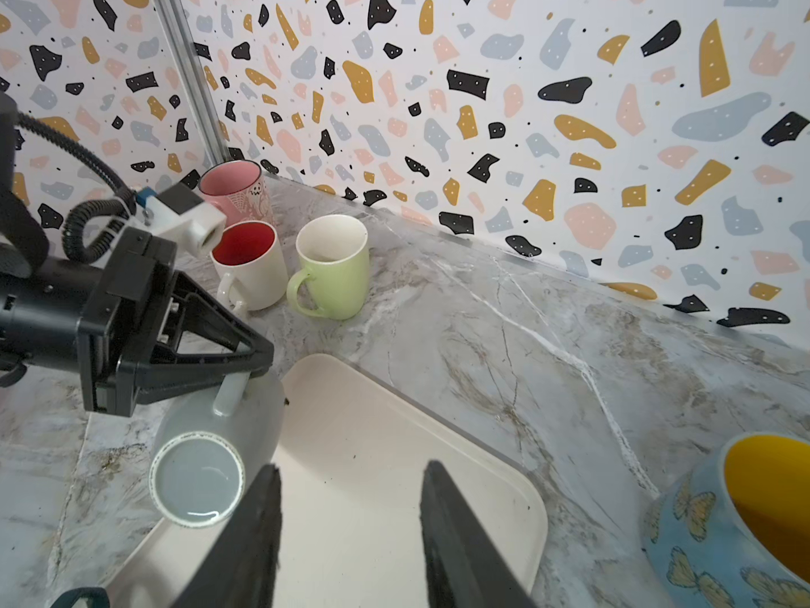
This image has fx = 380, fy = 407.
Is the butterfly mug at pixel (770, 531) within a radius of 6 in around the gripper fingertips? (Y/N) N
How far to go forward till I'm level with the green mug at pixel (332, 240)? Reply in plain English. The remaining forward travel before the fingers are even with the green mug at pixel (332, 240) is 14.5 in.
Need the left-right offset of the green mug at pixel (332, 240) wrt the fingertips. Reply in plain English. The lateral offset of the green mug at pixel (332, 240) from the gripper fingertips is 1.1 in to the left.
